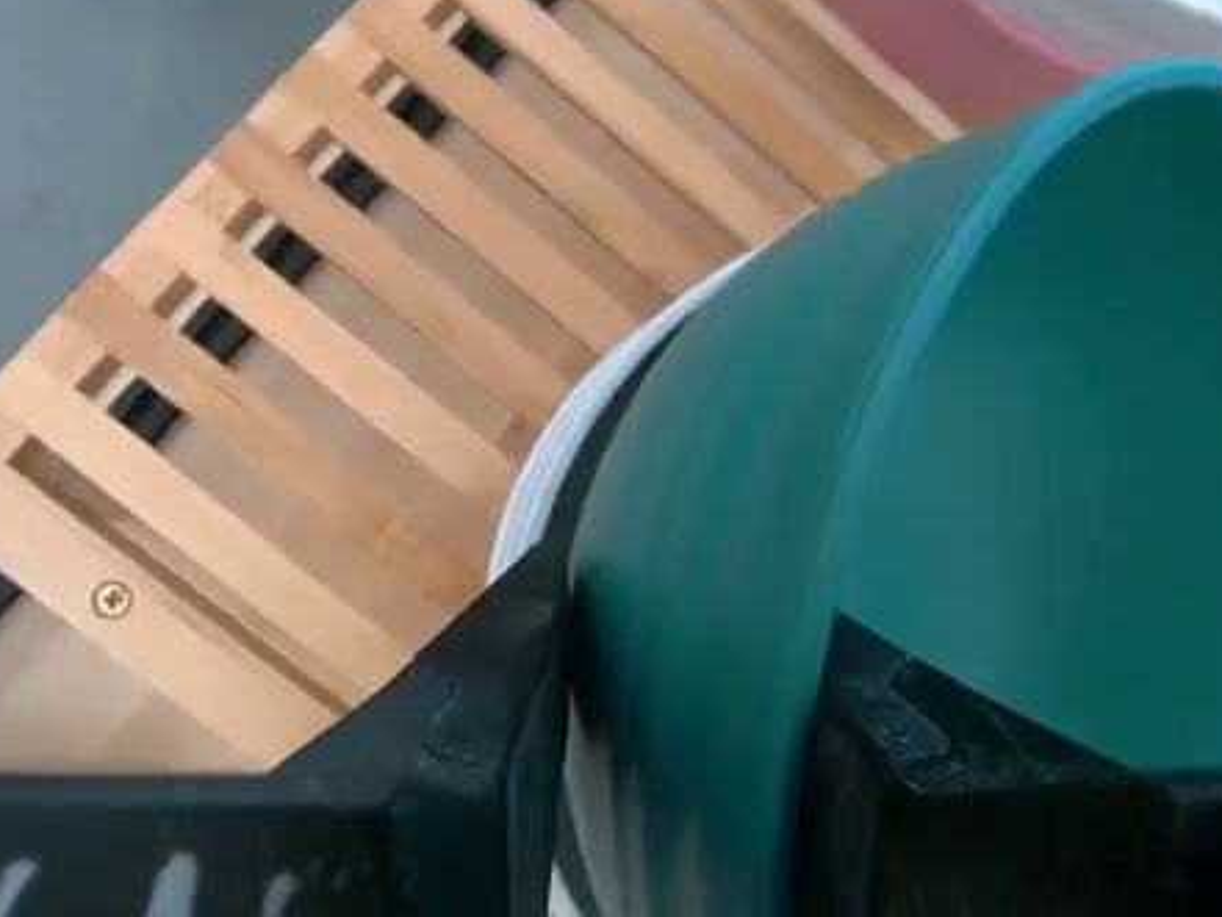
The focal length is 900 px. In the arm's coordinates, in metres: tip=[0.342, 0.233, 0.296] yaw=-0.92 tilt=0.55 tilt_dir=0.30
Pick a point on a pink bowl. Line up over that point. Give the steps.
Pink bowl: pixel (979, 62)
Where the gripper would land: (641, 584)
Offset right in the picture: about 0.108 m
Offset up in the picture: about 0.123 m
Picture right, in the arm's axes = (cos(yaw), sin(yaw)) = (cos(-0.92), sin(-0.92)) = (0.606, -0.796)
Picture up, in the arm's axes = (-sin(yaw), cos(yaw)) = (0.796, 0.606)
Move = offset right * picture right + offset up * picture up = 0.108 * (0.606, -0.796) + 0.123 * (0.796, 0.606) = (0.163, -0.011) m
New position = tip + move = (0.342, 0.233) + (0.163, -0.011) = (0.505, 0.222) m
Length of the move = sqrt(0.163^2 + (-0.011)^2) = 0.163 m
Lined up already (within 0.02 m)? 0.163 >= 0.02, so no
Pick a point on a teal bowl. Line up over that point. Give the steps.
Teal bowl: pixel (1004, 433)
Where the gripper would land: (641, 584)
Offset right in the picture: about 0.078 m
Offset up in the picture: about 0.026 m
Picture right, in the arm's axes = (cos(yaw), sin(yaw)) = (cos(-0.92), sin(-0.92)) = (0.606, -0.796)
Picture up, in the arm's axes = (-sin(yaw), cos(yaw)) = (0.796, 0.606)
Move = offset right * picture right + offset up * picture up = 0.078 * (0.606, -0.796) + 0.026 * (0.796, 0.606) = (0.068, -0.046) m
New position = tip + move = (0.342, 0.233) + (0.068, -0.046) = (0.410, 0.187) m
Length of the move = sqrt(0.068^2 + (-0.046)^2) = 0.082 m
Lined up already (within 0.02 m)? 0.082 >= 0.02, so no
